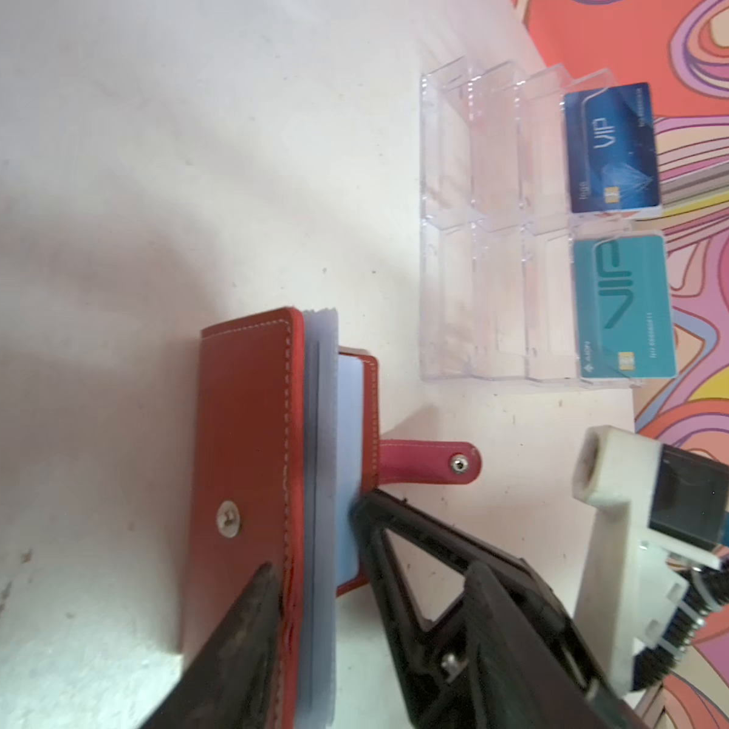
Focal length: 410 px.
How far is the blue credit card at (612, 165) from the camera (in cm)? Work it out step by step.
True span ~ 8.3 cm
Edge pixels: (605, 88), (616, 209)
Span in the image = sqrt((616 - 605)**2 + (209 - 88)**2) = 121 px
Distance = focal length * true span / span in the image = 410 * 8.3 / 121 = 28.1 cm
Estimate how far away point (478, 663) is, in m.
0.085
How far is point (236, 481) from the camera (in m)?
0.123
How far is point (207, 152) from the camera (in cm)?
16.0
